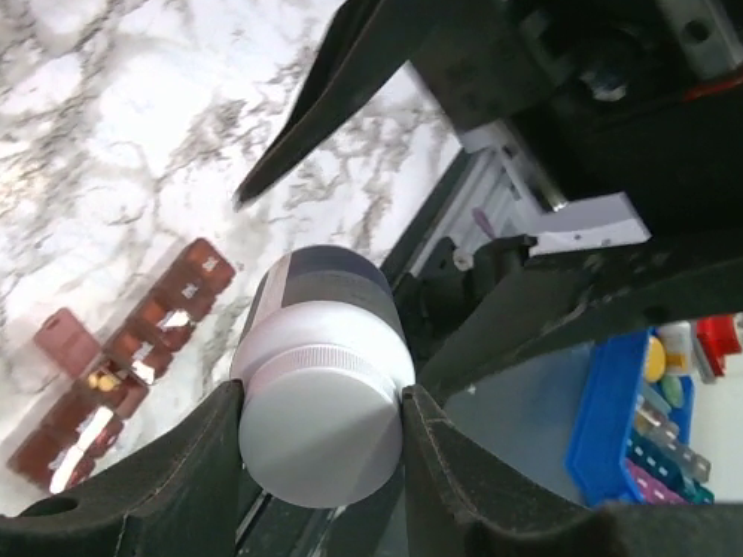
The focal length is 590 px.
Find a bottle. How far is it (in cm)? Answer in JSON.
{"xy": [323, 367], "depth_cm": 12.9}
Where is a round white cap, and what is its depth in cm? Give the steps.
Location: (320, 422)
Endpoints: (320, 344), (320, 507)
Span in the image = 507 - 344 = 163 px
Physical span ~ 4.0 cm
Distance from the camera = focal length * physical span / span in the image = 590 * 4.0 / 163 = 14.5 cm
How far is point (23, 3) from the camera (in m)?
0.389
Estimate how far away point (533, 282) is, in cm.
20.7
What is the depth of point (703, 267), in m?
0.157
